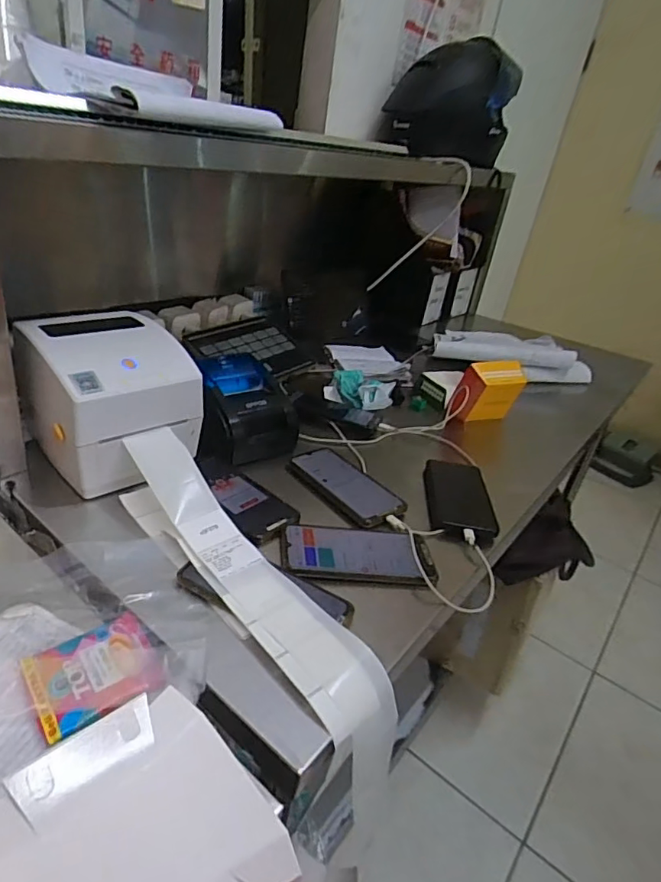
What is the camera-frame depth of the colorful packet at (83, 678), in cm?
45.5
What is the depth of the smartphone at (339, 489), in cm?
72.4
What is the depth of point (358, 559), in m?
0.591
